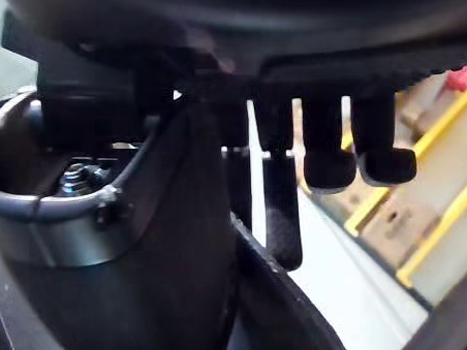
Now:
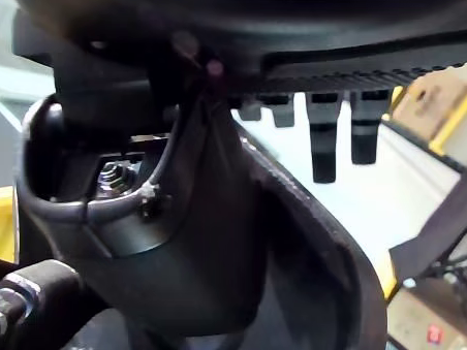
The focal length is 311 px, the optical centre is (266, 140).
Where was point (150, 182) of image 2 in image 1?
moved
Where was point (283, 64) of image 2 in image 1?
on the gripper
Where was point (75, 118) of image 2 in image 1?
on the gripper
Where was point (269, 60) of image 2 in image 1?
on the gripper
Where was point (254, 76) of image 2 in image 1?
on the gripper
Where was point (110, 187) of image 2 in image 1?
moved
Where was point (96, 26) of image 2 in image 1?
on the gripper
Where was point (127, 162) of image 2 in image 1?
moved
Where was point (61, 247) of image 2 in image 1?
on the gripper
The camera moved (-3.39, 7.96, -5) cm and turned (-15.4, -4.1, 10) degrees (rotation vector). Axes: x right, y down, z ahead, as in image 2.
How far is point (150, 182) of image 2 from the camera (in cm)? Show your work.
In image 1: it moved, so can't triangulate
Estimated depth ≈ 6.3 cm
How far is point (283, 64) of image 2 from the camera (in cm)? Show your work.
In image 1: it moves with the camera, so can't triangulate
Estimated depth ≈ 6.3 cm
